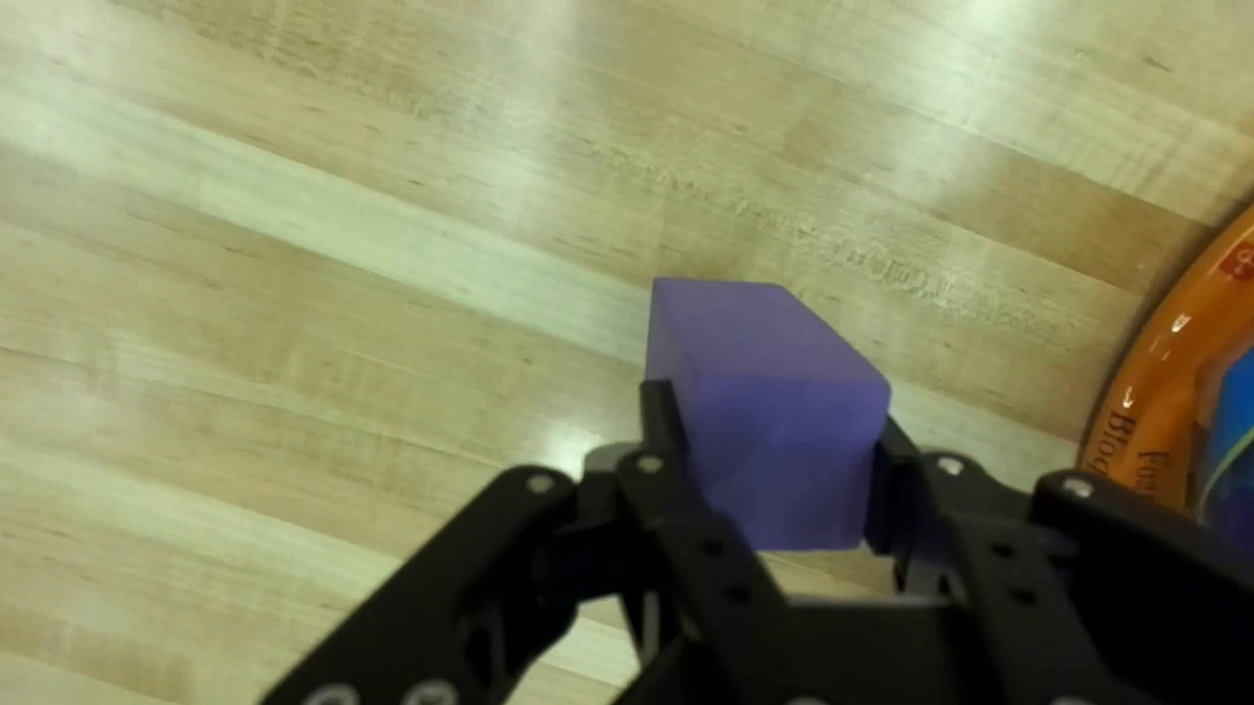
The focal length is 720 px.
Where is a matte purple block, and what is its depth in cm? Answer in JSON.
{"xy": [781, 395], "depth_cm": 13.6}
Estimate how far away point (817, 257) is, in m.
0.229
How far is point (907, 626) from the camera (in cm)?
9.1
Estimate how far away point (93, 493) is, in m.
0.269
